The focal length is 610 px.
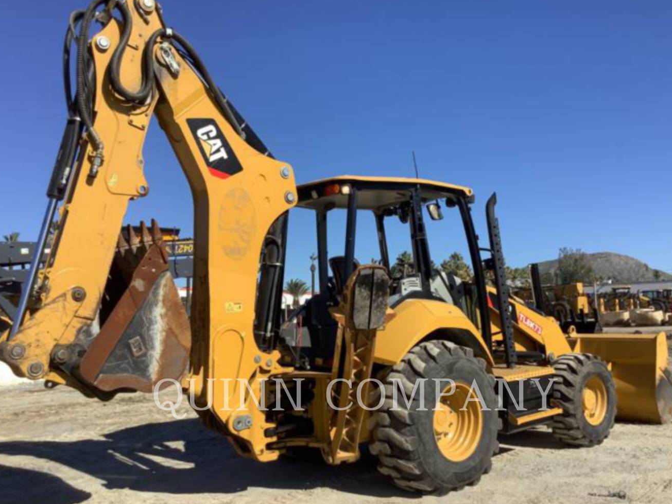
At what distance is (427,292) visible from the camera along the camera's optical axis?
235 inches

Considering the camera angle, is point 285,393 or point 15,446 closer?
point 285,393

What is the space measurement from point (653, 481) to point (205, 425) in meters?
3.94

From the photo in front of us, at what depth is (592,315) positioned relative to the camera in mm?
17951

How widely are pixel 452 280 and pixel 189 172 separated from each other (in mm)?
3104

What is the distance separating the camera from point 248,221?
4830 millimetres

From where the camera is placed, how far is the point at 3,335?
3801mm

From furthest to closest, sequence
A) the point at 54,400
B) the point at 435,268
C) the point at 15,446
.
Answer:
1. the point at 54,400
2. the point at 15,446
3. the point at 435,268

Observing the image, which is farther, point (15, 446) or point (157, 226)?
point (15, 446)

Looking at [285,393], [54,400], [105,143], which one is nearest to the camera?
[105,143]

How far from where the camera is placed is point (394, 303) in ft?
18.6

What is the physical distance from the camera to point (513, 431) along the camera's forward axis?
6084 millimetres

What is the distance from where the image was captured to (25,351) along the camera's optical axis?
3.81m

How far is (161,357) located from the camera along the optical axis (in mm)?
4329

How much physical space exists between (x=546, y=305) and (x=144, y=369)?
10.4 metres

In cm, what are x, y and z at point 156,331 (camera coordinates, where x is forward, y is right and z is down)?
(434, -128, 57)

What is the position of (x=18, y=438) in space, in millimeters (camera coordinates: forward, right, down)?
(8253, -4291, 2522)

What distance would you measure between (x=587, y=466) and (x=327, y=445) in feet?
9.24

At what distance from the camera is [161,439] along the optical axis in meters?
7.90

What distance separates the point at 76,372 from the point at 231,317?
3.84 ft

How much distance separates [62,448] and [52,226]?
4552mm

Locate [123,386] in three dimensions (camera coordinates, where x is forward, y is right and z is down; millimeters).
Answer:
(4135, -1440, 916)

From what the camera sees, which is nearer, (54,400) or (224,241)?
(224,241)
